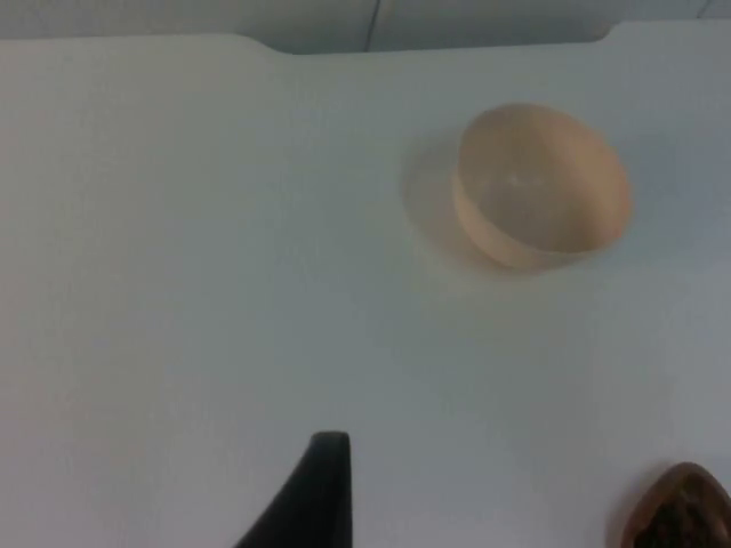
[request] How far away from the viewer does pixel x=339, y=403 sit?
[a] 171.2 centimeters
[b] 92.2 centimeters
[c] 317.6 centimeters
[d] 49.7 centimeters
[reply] [d]
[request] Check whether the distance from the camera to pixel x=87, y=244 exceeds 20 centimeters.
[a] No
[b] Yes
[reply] [b]
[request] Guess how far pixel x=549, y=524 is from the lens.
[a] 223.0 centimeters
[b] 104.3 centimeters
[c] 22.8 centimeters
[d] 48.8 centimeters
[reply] [d]
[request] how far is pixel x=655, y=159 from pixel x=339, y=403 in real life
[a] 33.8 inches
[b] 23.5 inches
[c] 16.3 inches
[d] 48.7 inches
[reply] [c]
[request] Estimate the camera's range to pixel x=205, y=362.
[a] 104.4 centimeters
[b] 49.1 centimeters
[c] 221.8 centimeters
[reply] [b]
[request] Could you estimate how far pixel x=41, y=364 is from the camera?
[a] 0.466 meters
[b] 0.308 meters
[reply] [a]
